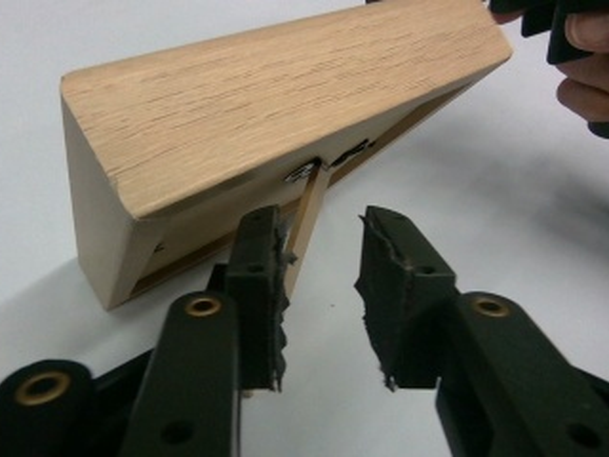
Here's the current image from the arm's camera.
At what distance from the camera does the point at 305,357 appear in meters? Format: JSON
=> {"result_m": 0.171}
Which object has the greater depth, the point at 533,393 or the point at 510,185? Format: JSON
=> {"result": "point at 510,185"}
Distance from camera to the point at 14,145 minus distance to the point at 16,292: what is it in meters? Format: JSON
=> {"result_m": 0.044}
Let me check the distance from the point at 305,357 to the point at 533,393. Answer in meters. Format: JSON
=> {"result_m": 0.129}
the depth at the point at 242,90 in meters? Format: JSON
=> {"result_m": 0.071}
Range to the point at 166,94 in meters? Format: JSON
=> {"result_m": 0.064}
Calculate the distance from the point at 510,185 to the point at 166,94. Answer in meters. Format: JSON
=> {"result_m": 0.260}
I need the actual distance from the point at 14,145 to the point at 16,292, not the on-screen one. Answer in meters. Format: JSON
=> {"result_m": 0.089}
